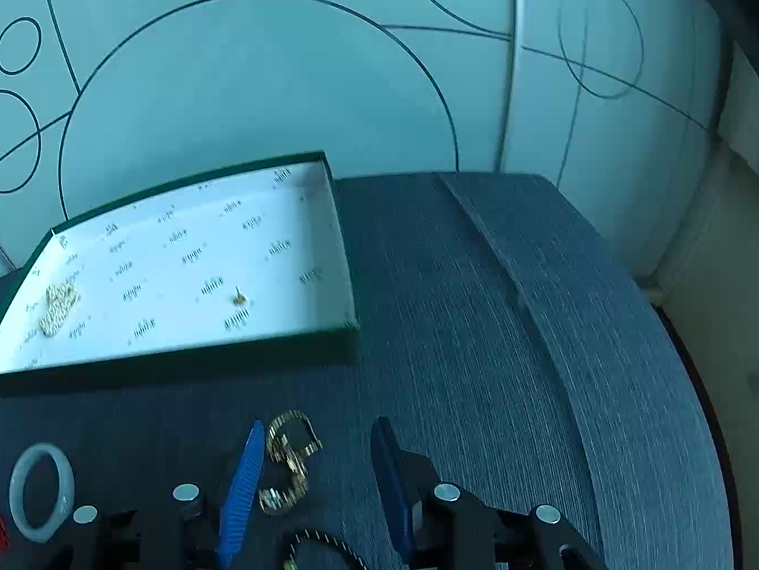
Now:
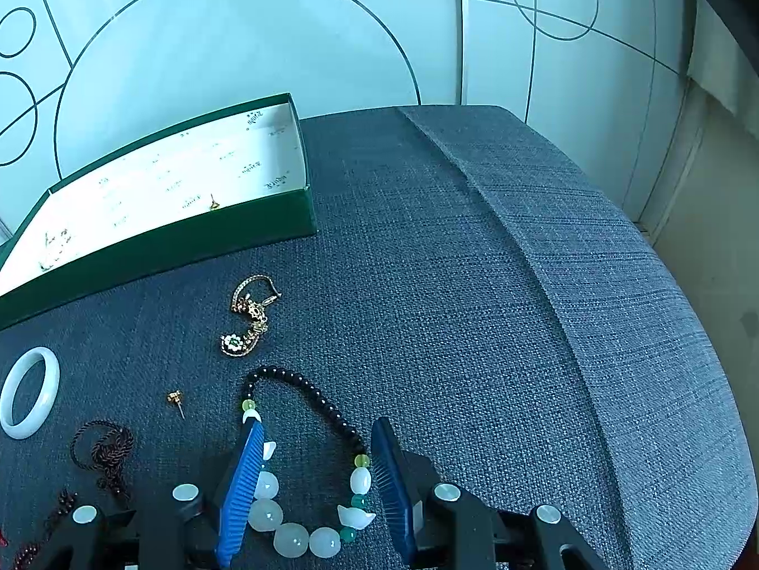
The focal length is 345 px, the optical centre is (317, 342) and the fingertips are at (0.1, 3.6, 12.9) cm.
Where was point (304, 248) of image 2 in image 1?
[345, 380]
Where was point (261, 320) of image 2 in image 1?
[302, 475]
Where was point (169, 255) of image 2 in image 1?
[191, 371]
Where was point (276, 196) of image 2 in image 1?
[319, 332]
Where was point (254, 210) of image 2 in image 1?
[293, 344]
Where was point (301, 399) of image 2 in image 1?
[342, 562]
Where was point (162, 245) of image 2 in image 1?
[183, 362]
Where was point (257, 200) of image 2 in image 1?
[297, 335]
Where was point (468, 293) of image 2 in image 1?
[511, 447]
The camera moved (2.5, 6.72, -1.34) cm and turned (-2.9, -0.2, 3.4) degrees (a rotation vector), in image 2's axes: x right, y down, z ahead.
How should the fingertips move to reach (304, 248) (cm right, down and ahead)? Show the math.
In image 1: (345, 380)
Lens distortion: small
With the camera's turn undone = (345, 380) rotated by (2.9, 0.2, -3.4) degrees = (348, 361)
Disparity in y = 361 - 248 = 113 px
Pixels from centre = 361 - 342 = 19 px
Depth = (focal length * move down - pixels from centre * move ahead) / disparity = (345 * 6.72 - 19 * (-1.34)) / 113 = (2318.4 - (-25.46)) / 113 = 2343.86 / 113 = 20.7 cm
Right of the camera = (x - centre x) * depth / focal length = (304 - 317) * 20.7 / 345 = -0.8 cm
Down from the camera = (y - centre y) * depth / focal length = (248 - 342) * 20.7 / 345 = -5.6 cm
From the fingertips = (right, down, depth) - fingertips = (-0.8, -5.6, 20.7) - (0.1, 3.6, 12.9) = (-0.9, -9.2, 7.8) cm
Would the fingertips close on that exact spot? no
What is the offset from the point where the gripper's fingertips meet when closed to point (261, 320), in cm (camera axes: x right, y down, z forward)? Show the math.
In image 1: (302, 475)
Lens distortion: small
With the camera's turn undone = (302, 475) rotated by (2.9, 0.2, -3.4) degrees = (311, 456)
Disparity in y = 456 - 320 = 136 px
Pixels from centre = 456 - 342 = 114 px
Depth = (focal length * move down - pixels from centre * move ahead) / disparity = (345 * 6.72 - 114 * (-1.34)) / 136 = (2318.4 - (-152.76)) / 136 = 2471.16 / 136 = 18.2 cm
Right of the camera = (x - centre x) * depth / focal length = (261 - 317) * 18.2 / 345 = -3.0 cm
Down from the camera = (y - centre y) * depth / focal length = (320 - 342) * 18.2 / 345 = -1.2 cm
From the fingertips = (right, down, depth) - fingertips = (-3.0, -1.2, 18.2) - (0.1, 3.6, 12.9) = (-3.1, -4.8, 5.3) cm
Would the fingertips close on that exact spot? no
